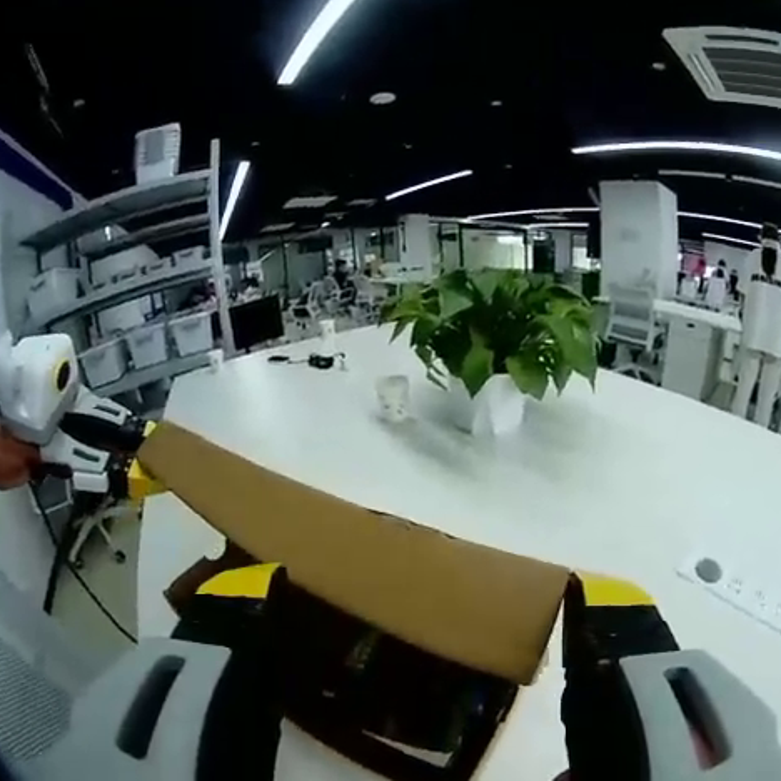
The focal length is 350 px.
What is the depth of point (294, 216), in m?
5.392
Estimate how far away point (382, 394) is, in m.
0.702
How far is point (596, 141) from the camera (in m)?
2.820
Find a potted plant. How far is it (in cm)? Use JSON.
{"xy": [499, 337], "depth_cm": 54.3}
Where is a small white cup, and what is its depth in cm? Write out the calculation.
Pixel: (393, 387)
Opposite edges: (392, 376), (392, 423)
Size in the image = 423 - 376 = 47 px
Actual size: about 9.4 cm
Distance from the camera = focal length * actual size / size in the image = 350 * 9.4 / 47 = 70.0 cm
